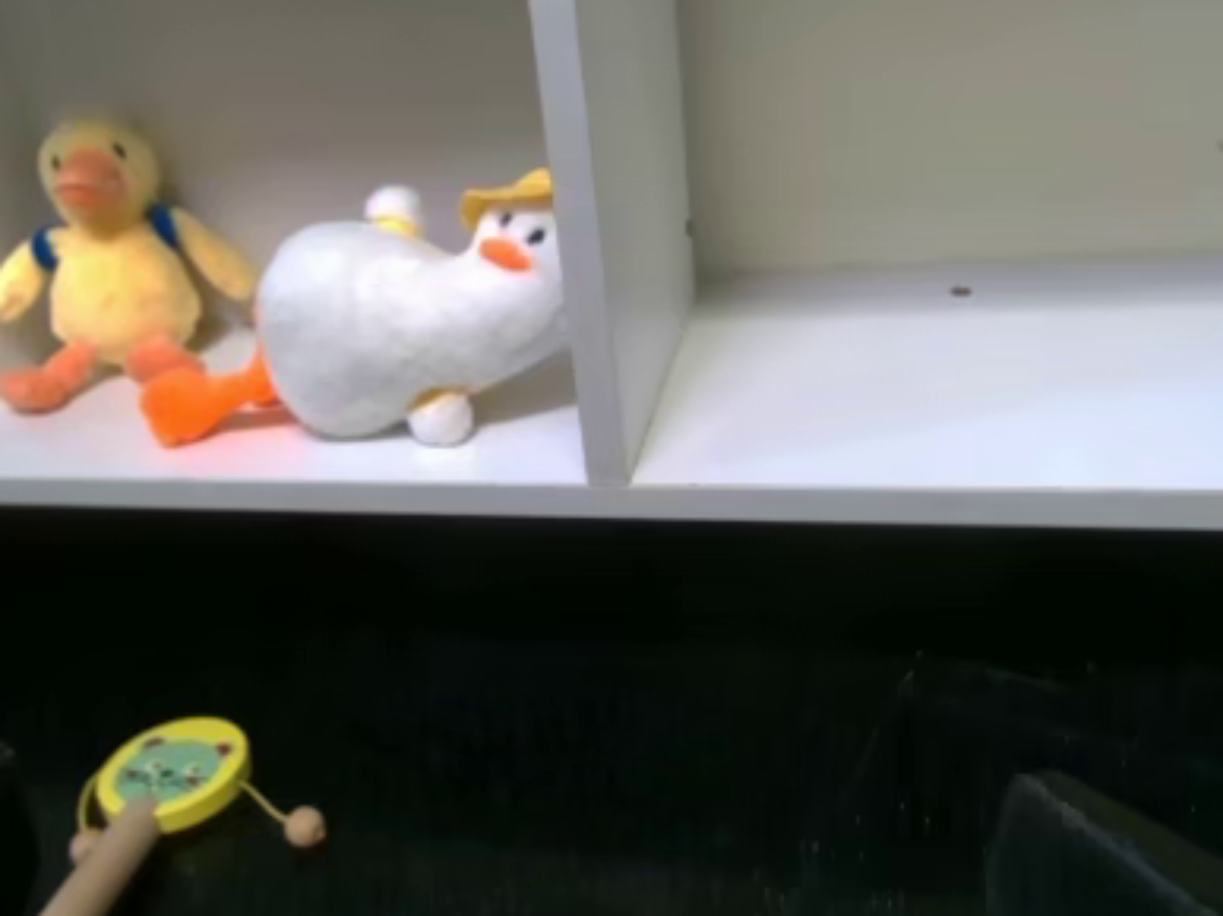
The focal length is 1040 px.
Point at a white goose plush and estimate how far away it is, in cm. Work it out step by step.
Location: (399, 323)
Opposite edges: (340, 221), (362, 435)
Apparent span = √((362 - 340)² + (435 - 221)²) = 215 px
Actual span ≈ 7.6 cm
Distance from the camera = focal length × actual span / apparent span = 1040 × 7.6 / 215 = 36.8 cm
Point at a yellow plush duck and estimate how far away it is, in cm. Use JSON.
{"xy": [105, 254], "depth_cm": 45.7}
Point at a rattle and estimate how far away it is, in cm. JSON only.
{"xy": [169, 781], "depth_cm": 34.3}
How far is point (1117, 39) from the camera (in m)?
0.410
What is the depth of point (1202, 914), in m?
0.071
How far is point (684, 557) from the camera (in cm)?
44.2
